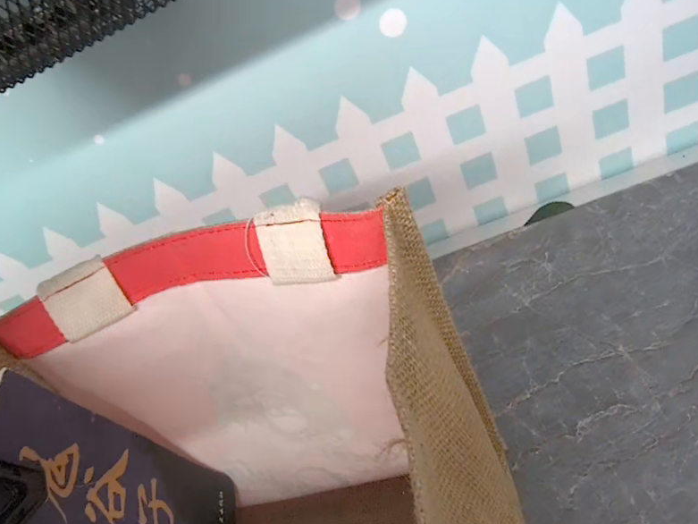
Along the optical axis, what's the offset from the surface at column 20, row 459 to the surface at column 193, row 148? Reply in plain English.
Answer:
By about 23.6 centimetres.
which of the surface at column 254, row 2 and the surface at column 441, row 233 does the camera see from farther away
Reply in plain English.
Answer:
The surface at column 441, row 233 is the more distant one.
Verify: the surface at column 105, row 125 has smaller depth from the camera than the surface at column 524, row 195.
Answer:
yes
